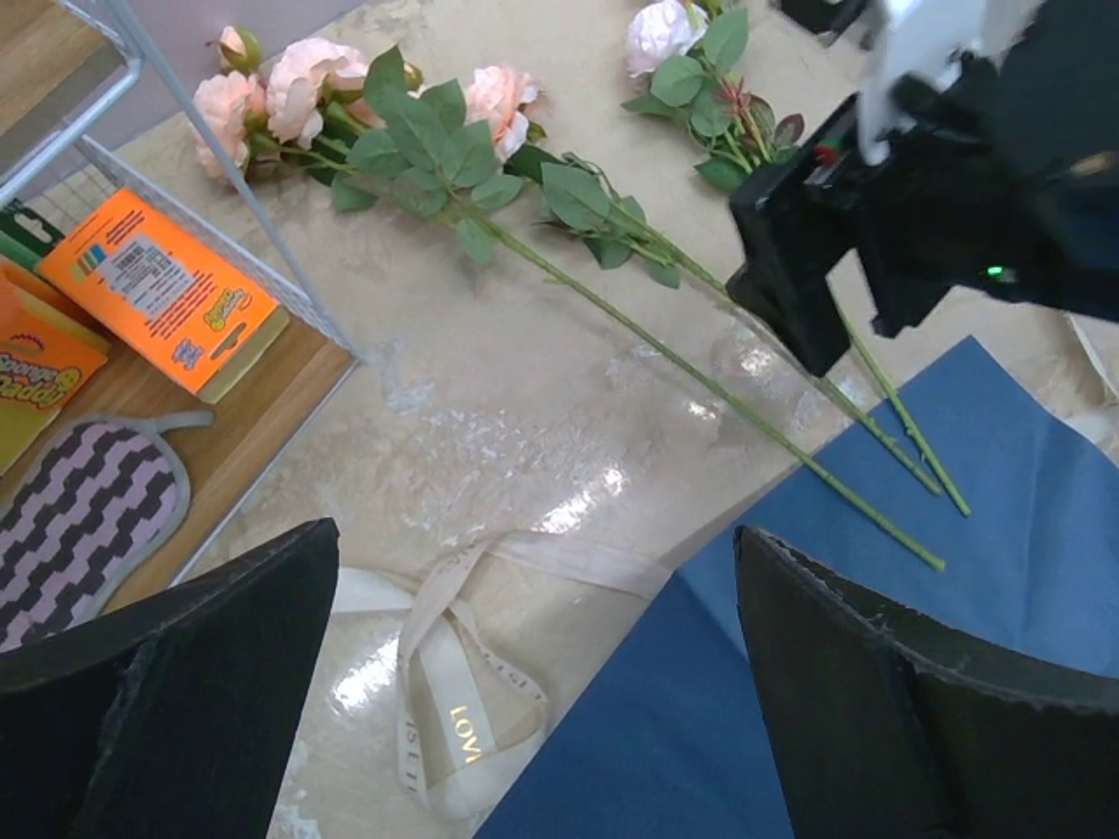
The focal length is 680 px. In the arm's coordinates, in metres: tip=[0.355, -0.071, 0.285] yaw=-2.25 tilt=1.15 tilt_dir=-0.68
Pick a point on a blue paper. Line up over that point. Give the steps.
Blue paper: at (658, 752)
Spot straight below the gripper: (553, 601)
Error right in the image ~ 0.043 m
Error up in the image ~ -0.064 m
Image right, in the arm's axes = (cos(yaw), sin(yaw)) = (cos(-2.25), sin(-2.25)) = (-0.628, -0.778)
Image up, in the arm's axes = (-sin(yaw), cos(yaw)) = (0.778, -0.628)
Move = error right * image right + error up * image up = 0.043 * (-0.628, -0.778) + (-0.064) * (0.778, -0.628) = (-0.077, 0.007) m
New position = tip + move = (0.355, -0.071) + (-0.077, 0.007) = (0.278, -0.064) m
Distance to move = sqrt((-0.077)**2 + 0.007**2) = 0.077 m
Lined up before moving (within 0.02 m)? 0.077 >= 0.02, so no
